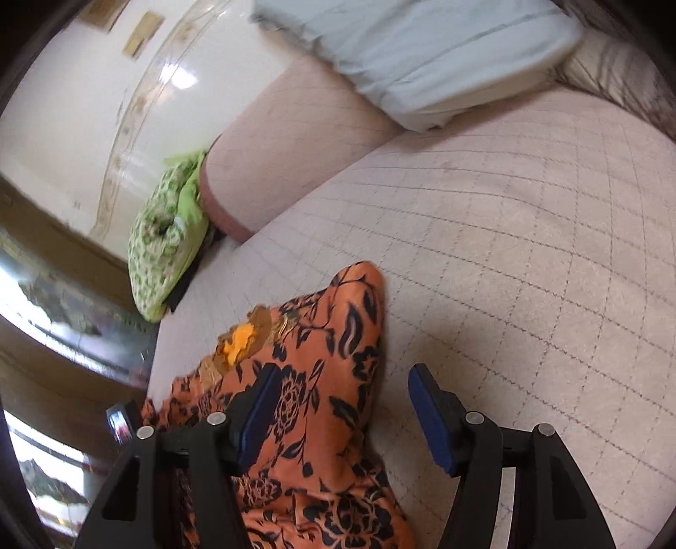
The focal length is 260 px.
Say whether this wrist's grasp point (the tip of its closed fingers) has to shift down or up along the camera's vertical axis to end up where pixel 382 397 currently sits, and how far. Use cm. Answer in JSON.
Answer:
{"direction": "down", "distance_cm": 4.2}

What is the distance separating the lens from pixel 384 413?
0.609ft

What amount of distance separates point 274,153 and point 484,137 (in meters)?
0.366

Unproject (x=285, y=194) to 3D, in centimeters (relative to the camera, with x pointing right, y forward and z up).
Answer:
(-11.3, 48.8, 20.8)

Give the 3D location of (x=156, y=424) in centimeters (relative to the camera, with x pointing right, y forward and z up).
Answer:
(-49.2, 49.8, -33.7)

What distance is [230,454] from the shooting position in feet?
0.204

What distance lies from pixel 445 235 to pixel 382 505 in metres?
0.227

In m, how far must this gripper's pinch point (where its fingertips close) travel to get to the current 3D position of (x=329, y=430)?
0.053

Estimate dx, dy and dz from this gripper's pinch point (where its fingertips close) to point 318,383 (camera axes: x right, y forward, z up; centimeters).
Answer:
(-1.8, 5.1, -2.5)

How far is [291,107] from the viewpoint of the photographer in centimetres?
36.7

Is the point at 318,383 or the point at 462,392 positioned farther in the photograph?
the point at 318,383

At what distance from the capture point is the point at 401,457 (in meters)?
0.159

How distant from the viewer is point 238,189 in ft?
1.615

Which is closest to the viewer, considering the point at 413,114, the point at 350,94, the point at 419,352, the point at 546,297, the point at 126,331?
the point at 546,297

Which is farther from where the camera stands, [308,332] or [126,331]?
[126,331]

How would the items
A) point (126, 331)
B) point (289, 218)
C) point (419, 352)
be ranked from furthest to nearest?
point (126, 331), point (289, 218), point (419, 352)

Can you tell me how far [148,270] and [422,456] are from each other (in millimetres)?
709

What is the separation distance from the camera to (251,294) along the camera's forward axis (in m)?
0.410

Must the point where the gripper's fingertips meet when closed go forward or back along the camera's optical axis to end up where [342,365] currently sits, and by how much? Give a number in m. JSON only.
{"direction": "forward", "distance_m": 0.043}

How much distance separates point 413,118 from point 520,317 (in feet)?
0.784

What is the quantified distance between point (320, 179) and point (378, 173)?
0.162 metres

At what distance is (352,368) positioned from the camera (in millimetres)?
169

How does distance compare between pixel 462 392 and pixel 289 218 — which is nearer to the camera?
pixel 462 392

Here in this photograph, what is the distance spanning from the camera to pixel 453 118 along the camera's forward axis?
0.898ft

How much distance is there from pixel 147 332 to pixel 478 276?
4.613 ft

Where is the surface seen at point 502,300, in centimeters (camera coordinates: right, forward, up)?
(11.5, 16.0, -0.2)

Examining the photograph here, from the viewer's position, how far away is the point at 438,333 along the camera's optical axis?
0.186 metres
